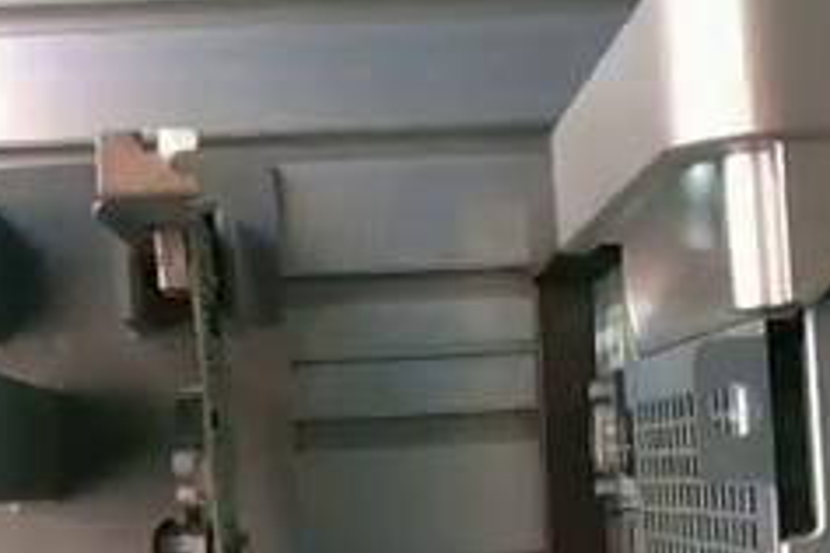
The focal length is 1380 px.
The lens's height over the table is 38.2 centimeters.
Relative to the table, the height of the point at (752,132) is 16.8 centimeters.
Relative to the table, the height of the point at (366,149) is 0.0 centimeters.
